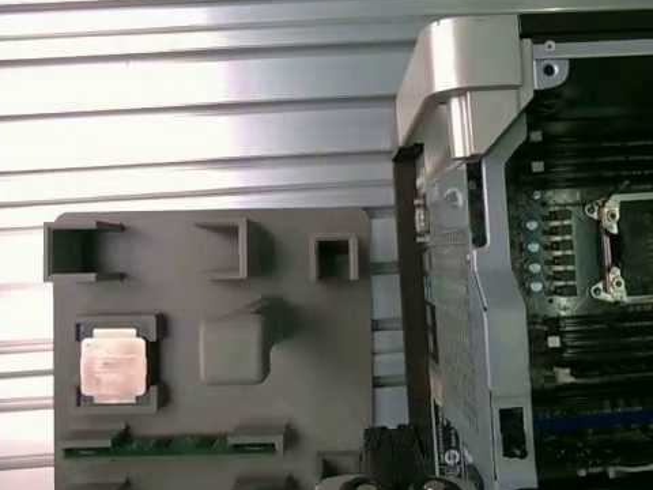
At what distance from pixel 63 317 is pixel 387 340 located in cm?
22.4

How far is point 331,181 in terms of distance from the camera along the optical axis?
38.4 cm

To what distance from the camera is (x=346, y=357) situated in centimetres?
37.5

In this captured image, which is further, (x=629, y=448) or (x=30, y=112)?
(x=30, y=112)

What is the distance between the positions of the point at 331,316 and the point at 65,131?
22.8 centimetres

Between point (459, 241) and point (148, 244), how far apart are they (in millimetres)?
226

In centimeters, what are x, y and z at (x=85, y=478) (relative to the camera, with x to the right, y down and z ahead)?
(-16.4, 15.9, 37.5)

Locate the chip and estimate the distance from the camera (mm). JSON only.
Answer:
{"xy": [116, 365], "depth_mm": 363}

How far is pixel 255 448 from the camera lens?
0.353 meters

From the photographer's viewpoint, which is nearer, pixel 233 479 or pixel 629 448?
pixel 629 448

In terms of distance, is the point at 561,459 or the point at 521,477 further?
the point at 561,459

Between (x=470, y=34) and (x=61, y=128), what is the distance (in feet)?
0.989

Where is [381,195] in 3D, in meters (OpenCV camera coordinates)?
(0.039, -0.035, 0.383)

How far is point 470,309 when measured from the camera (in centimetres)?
23.4

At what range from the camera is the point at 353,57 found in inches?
15.13

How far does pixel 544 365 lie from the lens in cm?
35.5

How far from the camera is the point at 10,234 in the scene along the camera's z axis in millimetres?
391

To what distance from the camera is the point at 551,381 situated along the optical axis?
1.166 feet
